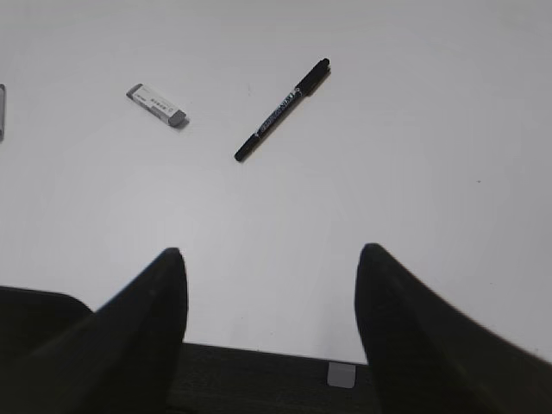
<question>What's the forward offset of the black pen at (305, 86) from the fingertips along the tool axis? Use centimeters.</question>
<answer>29.9 centimeters.</answer>
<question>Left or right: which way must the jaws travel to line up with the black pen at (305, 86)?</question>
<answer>Right.</answer>
